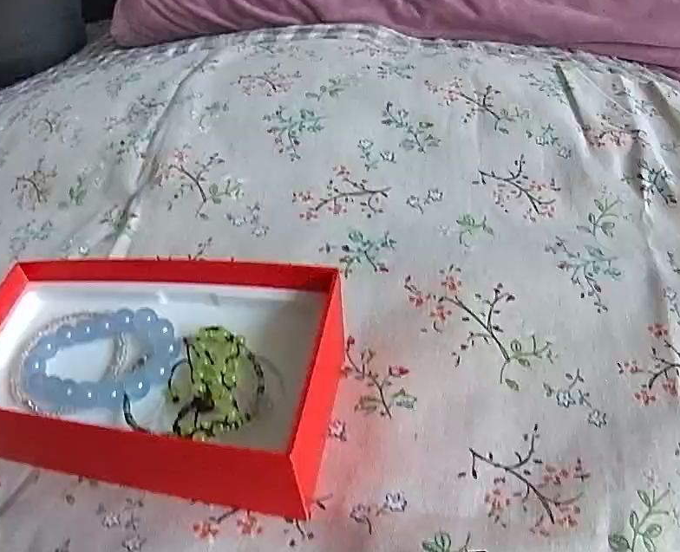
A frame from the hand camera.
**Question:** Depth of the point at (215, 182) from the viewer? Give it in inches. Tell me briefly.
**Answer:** Maybe 14.0 in.

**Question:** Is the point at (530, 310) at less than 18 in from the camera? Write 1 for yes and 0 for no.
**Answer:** 1

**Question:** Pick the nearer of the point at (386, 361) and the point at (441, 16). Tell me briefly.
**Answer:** The point at (386, 361), I think.

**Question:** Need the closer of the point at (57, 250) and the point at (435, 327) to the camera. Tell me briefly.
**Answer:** The point at (435, 327) is the nearer one.

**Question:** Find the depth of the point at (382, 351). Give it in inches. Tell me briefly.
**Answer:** Around 10.2 in.

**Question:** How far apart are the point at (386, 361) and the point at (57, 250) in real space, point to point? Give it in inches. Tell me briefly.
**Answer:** Roughly 9.4 in in a straight line.

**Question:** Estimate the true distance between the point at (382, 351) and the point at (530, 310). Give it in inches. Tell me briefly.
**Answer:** I'd say 3.2 in.

